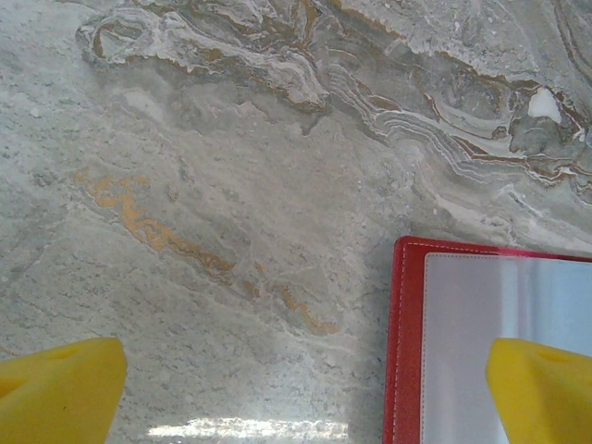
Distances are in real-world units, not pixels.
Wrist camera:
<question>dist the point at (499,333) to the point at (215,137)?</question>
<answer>around 166 millimeters</answer>
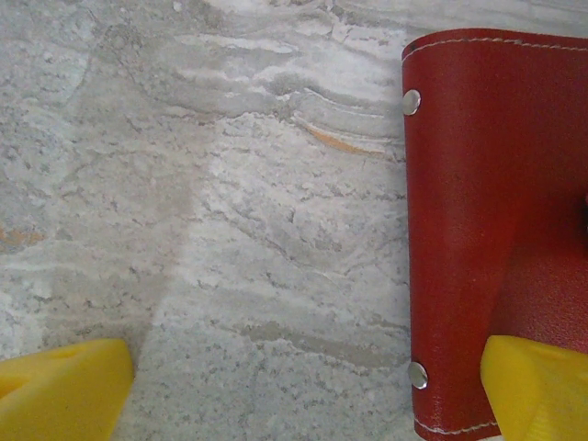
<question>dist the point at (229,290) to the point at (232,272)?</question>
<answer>around 5 millimeters</answer>
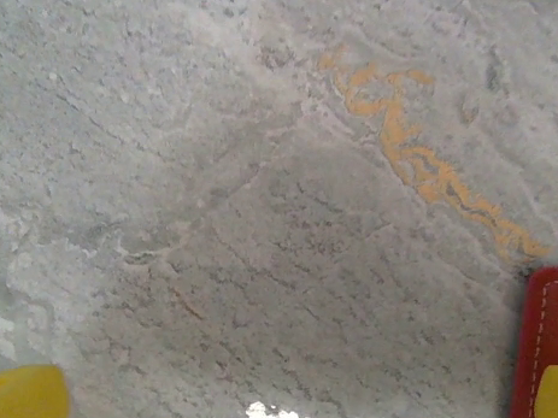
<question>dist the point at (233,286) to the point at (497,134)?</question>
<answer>around 74 millimeters</answer>
